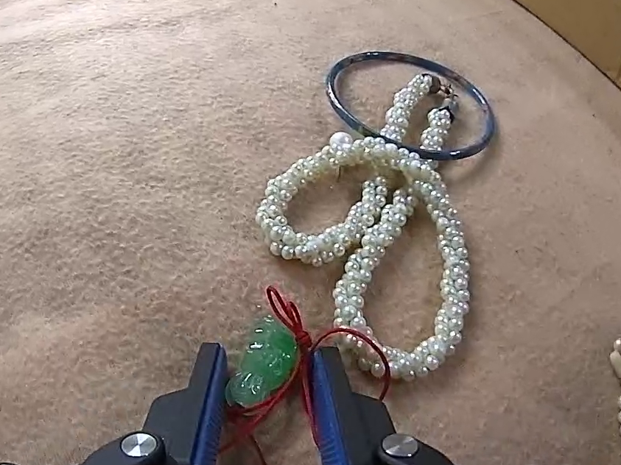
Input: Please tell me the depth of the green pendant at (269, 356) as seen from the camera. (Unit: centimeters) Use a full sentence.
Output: The distance from the camera to the green pendant at (269, 356) is 11.9 cm.
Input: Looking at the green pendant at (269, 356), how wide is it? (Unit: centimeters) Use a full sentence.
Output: The real-world width of the green pendant at (269, 356) is close to 1.4 cm.
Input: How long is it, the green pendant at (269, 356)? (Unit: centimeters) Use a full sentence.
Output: The longest visible dimension of the green pendant at (269, 356) is 2.4 cm.
